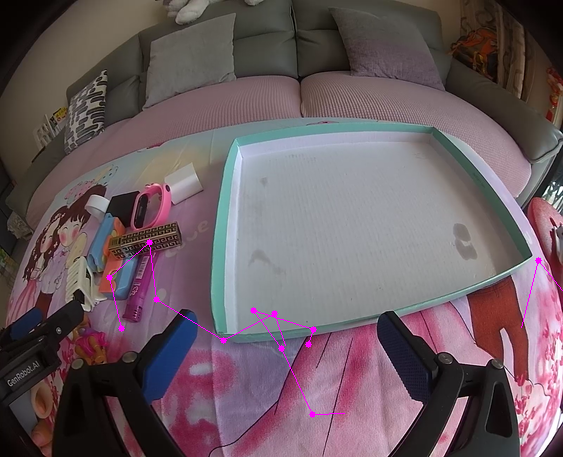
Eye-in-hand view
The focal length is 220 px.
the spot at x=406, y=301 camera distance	14.2 cm
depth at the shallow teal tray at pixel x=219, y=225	17.0 cm
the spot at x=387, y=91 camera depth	41.1 cm
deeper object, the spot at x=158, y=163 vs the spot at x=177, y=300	The spot at x=158, y=163
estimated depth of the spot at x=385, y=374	11.8 cm
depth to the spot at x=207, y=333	14.8 cm
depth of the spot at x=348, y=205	19.7 cm
